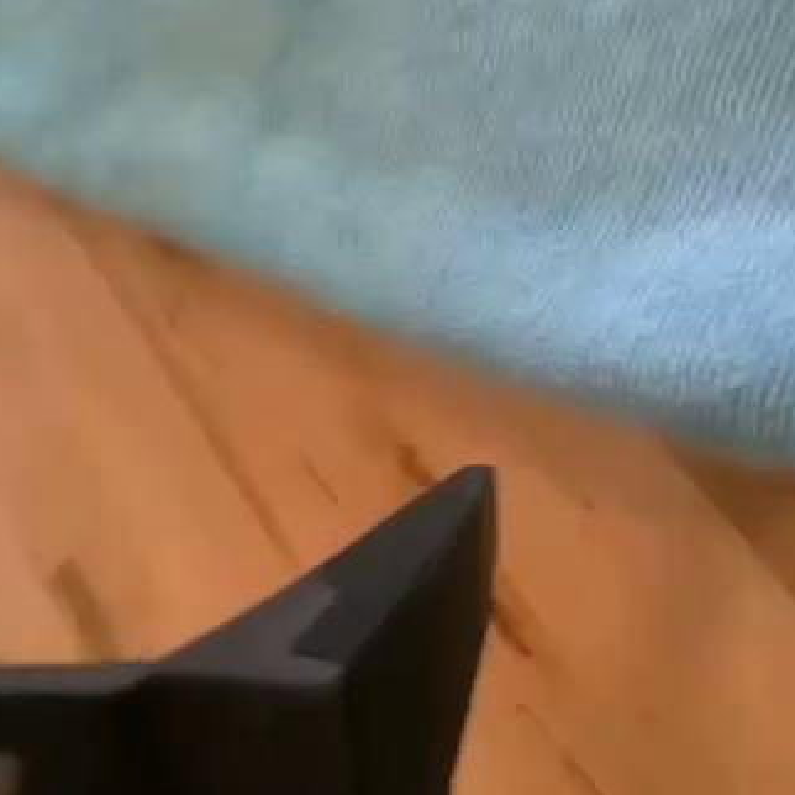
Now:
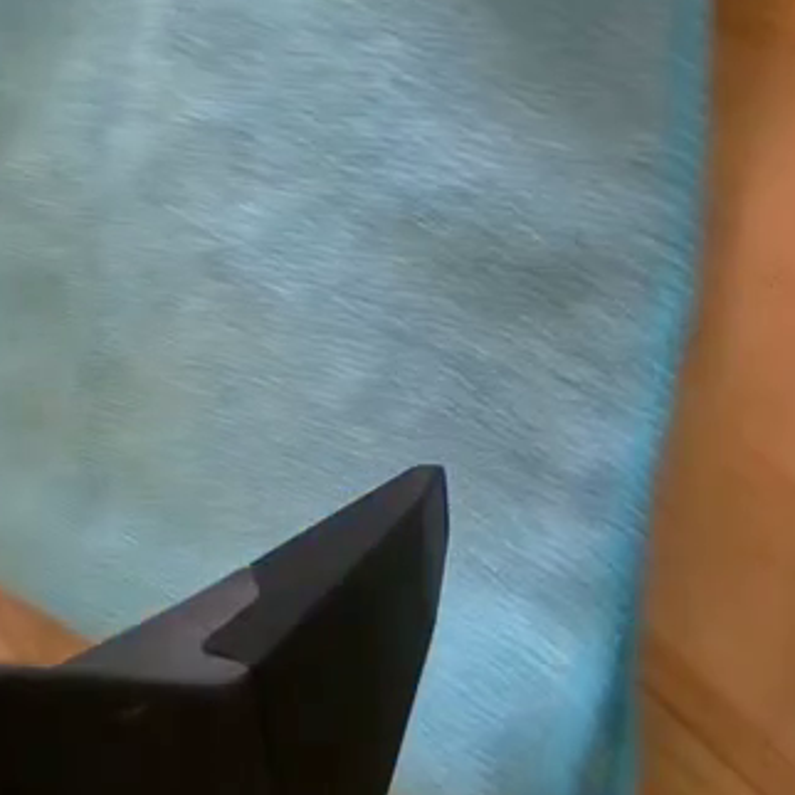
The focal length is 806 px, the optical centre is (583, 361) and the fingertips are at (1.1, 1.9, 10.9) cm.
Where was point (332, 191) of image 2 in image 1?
out of view
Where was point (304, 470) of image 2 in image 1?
[548, 91]
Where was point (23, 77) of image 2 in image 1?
out of view
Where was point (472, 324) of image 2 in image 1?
out of view
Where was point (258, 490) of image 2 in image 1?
[485, 114]
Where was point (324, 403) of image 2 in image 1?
[588, 20]
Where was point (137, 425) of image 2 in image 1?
[344, 49]
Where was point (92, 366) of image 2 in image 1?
out of view
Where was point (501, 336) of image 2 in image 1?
out of view
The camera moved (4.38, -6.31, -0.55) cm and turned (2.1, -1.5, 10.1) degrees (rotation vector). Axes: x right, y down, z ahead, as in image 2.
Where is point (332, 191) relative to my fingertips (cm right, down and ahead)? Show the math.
In image 1: out of view, so can't triangulate
Depth by eye ≈ 14.8 cm
Right of the camera = (x − centre x) × depth / focal length = (332 − 583) × 14.8 / 806 = -4.6 cm
Down from the camera = (y − centre y) × depth / focal length = (191 − 361) × 14.8 / 806 = -3.1 cm
From the fingertips = (right, down, depth) − fingertips = (-4.6, -3.1, 14.8) − (1.1, 1.9, 10.9) = (-5.7, -5.0, 3.9) cm
Would closing now pinch that exact spot? no
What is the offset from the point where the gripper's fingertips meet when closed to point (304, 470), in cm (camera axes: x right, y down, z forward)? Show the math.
In image 1: (548, 91)
Lens distortion: small
Without the rotation = (548, 91) rotated by (-2.1, 1.5, -10.1) degrees = (526, 132)
Parallax in y = 132 − 470 = -338 px
Pixels from centre = 132 − 361 = -229 px
Depth = (focal length × move down − pixels from centre × move ahead) / parallax = (806 × (-6.31) − (-229) × (-0.55)) / (-338) = (-5085.86 − 125.95) / (-338) = -5211.81 / (-338) = 15.4 cm
Right of the camera = (x − centre x) × depth / focal length = (304 − 583) × 15.4 / 806 = -5.3 cm
Down from the camera = (y − centre y) × depth / focal length = (470 − 361) × 15.4 / 806 = 2.1 cm
From the fingertips = (right, down, depth) − fingertips = (-5.3, 2.1, 15.4) − (1.1, 1.9, 10.9) = (-6.4, 0.2, 4.5) cm
Would closing now pinch that exact spot? no
